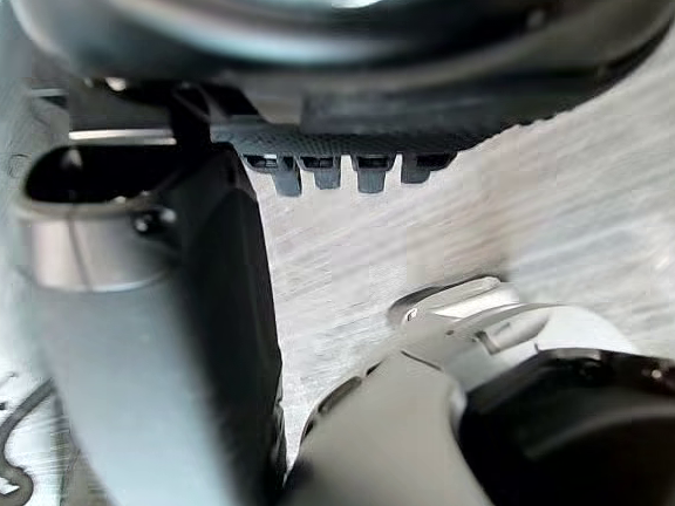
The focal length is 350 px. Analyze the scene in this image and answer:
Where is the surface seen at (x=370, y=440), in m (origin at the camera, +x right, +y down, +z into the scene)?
(0.008, 0.047, 0.089)

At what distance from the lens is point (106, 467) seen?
68 mm

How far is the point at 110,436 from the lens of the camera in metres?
0.065

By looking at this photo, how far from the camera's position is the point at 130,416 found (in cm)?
6.3

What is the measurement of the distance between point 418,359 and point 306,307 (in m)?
0.621

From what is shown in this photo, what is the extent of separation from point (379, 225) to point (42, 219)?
61.3 centimetres

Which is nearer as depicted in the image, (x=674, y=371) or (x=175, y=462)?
(x=175, y=462)

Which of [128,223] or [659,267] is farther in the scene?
[659,267]

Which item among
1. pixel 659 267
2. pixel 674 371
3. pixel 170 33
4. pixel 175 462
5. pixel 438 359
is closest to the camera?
pixel 170 33

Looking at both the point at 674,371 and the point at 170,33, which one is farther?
the point at 674,371

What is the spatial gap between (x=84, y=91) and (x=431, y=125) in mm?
58

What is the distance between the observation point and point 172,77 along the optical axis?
52mm

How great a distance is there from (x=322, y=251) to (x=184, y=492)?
26.02 inches

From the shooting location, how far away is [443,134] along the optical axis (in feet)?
0.254

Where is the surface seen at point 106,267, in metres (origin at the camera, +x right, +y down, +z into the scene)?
(-0.032, 0.002, 0.050)

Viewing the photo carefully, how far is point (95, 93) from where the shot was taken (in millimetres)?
55

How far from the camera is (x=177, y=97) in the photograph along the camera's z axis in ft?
0.189

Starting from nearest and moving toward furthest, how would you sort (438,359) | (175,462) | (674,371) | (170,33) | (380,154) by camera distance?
(170,33) < (175,462) < (380,154) < (674,371) < (438,359)

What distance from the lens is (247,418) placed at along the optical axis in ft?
0.239

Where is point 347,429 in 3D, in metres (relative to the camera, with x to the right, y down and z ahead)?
(0.003, 0.047, 0.095)

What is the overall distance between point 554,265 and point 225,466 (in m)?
0.582

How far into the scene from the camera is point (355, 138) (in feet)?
0.263
